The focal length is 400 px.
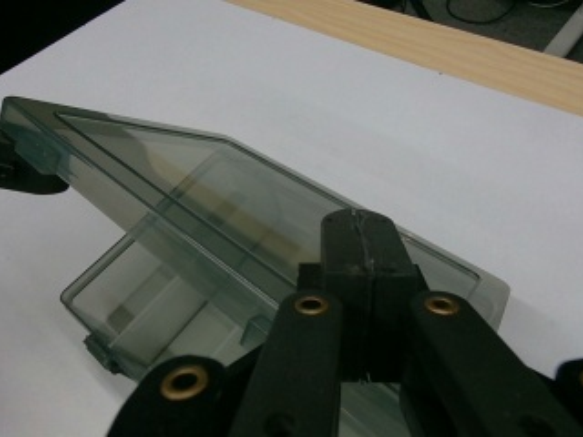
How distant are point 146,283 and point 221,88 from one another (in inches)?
7.89

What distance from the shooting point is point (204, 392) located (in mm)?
56

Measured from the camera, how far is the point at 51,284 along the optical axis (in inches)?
11.28

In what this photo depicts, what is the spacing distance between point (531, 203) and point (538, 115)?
86mm

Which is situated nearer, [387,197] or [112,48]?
[387,197]

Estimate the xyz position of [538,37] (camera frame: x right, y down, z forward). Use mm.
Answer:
(841, -618, 1279)

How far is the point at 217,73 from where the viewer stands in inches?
15.48

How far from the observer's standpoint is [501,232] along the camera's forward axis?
0.25 m

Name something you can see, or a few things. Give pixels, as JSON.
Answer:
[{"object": "lid", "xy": [210, 192]}]

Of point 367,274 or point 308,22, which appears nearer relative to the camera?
point 367,274

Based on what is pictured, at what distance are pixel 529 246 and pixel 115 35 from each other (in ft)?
1.55

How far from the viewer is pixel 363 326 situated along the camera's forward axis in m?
0.07

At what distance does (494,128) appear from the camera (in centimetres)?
29.4

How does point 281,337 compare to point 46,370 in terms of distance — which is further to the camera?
point 46,370

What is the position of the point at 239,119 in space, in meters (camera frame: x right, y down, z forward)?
(-0.045, -0.087, 0.351)

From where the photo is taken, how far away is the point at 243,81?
0.38 meters

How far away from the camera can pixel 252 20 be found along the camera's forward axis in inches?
17.20

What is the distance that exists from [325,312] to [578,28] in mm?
1633
